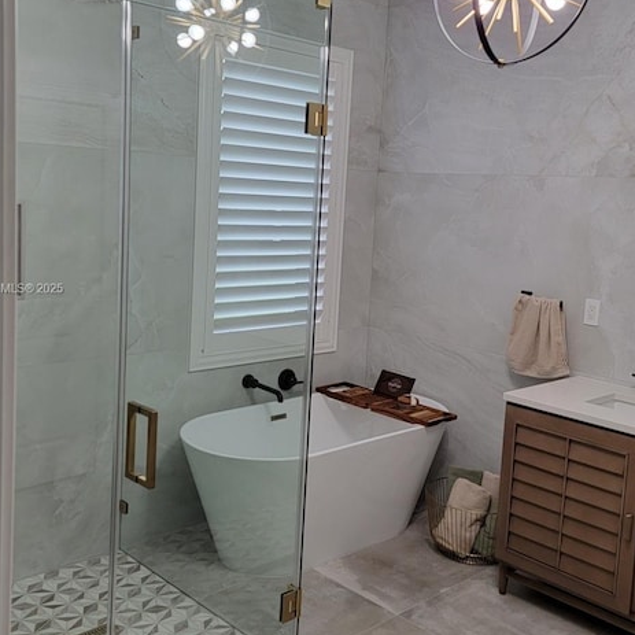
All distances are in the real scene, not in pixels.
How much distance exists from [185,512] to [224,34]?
1.47 metres

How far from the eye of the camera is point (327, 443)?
4.17m

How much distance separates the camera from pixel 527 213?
380cm

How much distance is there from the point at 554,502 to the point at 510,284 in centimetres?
116

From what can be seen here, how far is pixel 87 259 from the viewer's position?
2.31 meters

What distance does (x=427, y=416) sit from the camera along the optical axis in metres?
3.93

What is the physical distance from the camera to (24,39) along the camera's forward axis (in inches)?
81.7

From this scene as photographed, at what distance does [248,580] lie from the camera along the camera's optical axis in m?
2.70

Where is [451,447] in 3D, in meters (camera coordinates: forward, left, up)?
(4.24, -0.70, -0.68)

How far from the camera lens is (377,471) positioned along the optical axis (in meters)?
3.68

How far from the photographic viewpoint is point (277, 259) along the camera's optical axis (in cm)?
265

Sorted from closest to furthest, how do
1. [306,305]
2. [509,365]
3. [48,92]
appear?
[48,92] → [306,305] → [509,365]

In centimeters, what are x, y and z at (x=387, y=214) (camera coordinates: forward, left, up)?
(444, -39, 57)

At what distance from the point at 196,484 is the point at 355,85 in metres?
2.52

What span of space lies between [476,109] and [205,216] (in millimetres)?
2024

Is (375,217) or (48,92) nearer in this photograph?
(48,92)

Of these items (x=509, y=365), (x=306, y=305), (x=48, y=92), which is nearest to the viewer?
(x=48, y=92)

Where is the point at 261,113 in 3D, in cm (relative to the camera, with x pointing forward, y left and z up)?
(251, 18, 64)

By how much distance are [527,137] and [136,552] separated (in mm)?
2552

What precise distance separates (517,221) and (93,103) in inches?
88.4

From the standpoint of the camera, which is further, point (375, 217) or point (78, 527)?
point (375, 217)

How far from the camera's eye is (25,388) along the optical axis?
7.69 feet

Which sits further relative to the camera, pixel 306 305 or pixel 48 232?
pixel 306 305
